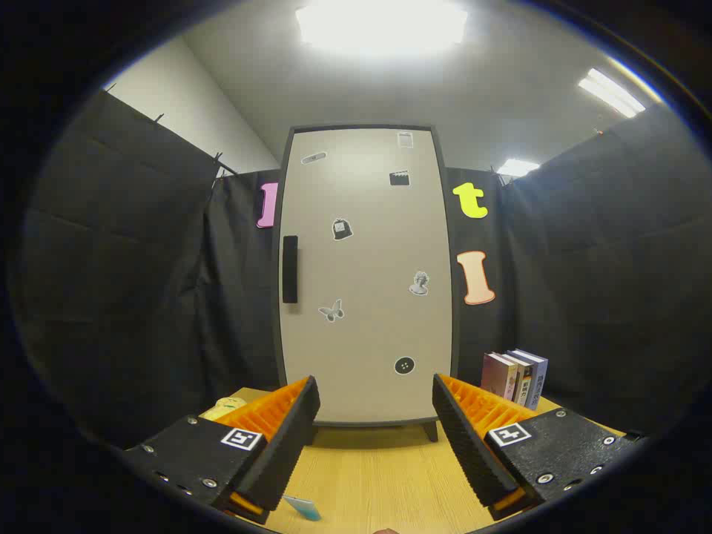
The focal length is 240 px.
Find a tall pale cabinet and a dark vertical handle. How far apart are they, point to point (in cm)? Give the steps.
Tall pale cabinet: at (366, 274), depth ~ 44.4 cm
Dark vertical handle: at (290, 268), depth ~ 42.0 cm
Gap across the image ~ 13.9 cm
Depth gap = 44.4 - 42.0 = 2.4 cm
Straight-line distance = sqrt(gap across the image**2 + depth gap**2) = sqrt(13.9**2 + 2.4**2) = 14.1 cm
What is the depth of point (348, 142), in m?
0.466
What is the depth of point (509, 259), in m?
1.009
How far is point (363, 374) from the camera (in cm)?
42.4
